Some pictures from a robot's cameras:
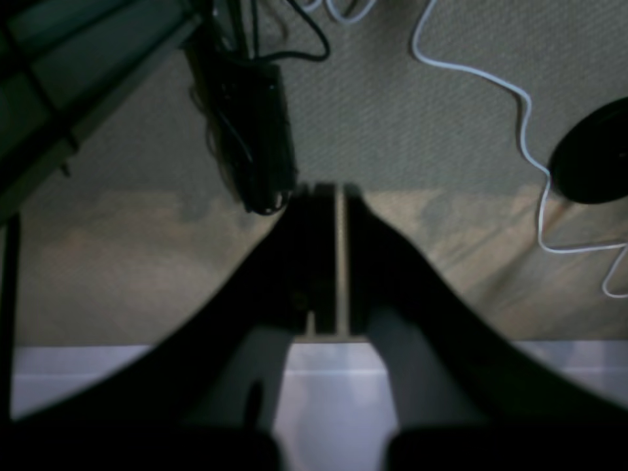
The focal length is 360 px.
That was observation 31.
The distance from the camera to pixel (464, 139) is 48 centimetres.
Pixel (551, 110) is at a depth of 45 centimetres.
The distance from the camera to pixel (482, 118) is 46 centimetres.
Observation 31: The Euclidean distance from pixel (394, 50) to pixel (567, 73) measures 22 centimetres.
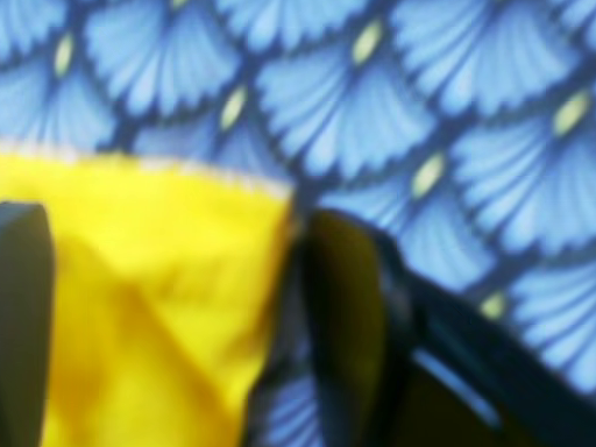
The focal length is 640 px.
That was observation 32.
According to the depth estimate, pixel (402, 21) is 14 centimetres from the camera.
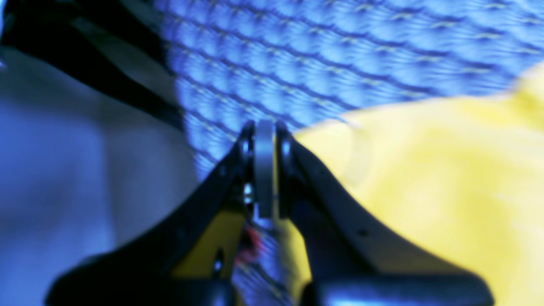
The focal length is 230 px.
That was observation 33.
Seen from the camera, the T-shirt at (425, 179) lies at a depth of 15 centimetres.
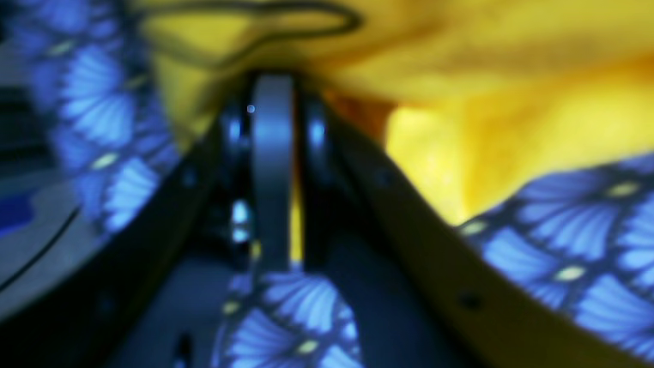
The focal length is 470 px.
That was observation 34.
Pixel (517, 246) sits 14 centimetres from the camera.
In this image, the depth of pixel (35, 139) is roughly 28 centimetres.
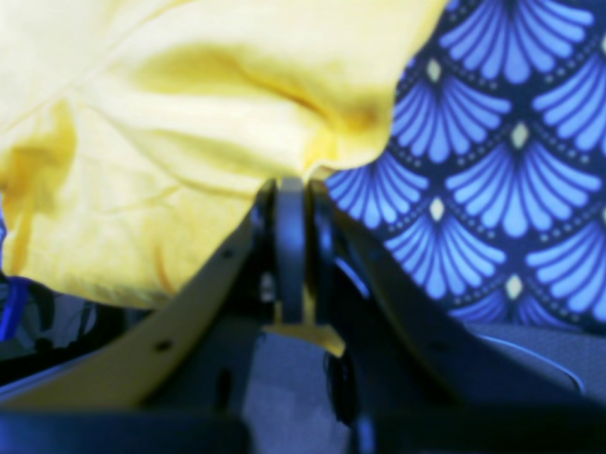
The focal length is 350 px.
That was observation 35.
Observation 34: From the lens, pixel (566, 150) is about 13 centimetres away.
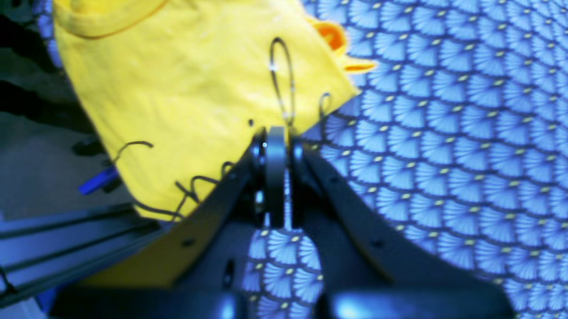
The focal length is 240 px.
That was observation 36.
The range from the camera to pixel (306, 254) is 21 centimetres.
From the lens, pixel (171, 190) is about 21 centimetres away.
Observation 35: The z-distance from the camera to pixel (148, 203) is 16 centimetres.
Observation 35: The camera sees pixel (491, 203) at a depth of 9 centimetres.
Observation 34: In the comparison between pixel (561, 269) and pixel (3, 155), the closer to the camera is pixel (561, 269).
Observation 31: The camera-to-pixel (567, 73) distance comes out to 41 centimetres.
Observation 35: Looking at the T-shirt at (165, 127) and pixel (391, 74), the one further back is the T-shirt at (165, 127).
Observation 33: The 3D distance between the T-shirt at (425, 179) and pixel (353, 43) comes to 11 centimetres.
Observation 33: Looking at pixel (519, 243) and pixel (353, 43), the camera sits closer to pixel (519, 243).
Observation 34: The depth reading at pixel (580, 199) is 14 centimetres.
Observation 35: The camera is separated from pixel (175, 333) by 6 centimetres.
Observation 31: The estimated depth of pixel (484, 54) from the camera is 41 centimetres.
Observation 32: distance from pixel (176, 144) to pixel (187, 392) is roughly 5 centimetres
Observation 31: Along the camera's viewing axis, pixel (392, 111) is 45 centimetres out.
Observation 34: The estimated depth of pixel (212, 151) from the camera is 9 centimetres.
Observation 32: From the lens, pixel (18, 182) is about 13 centimetres away.
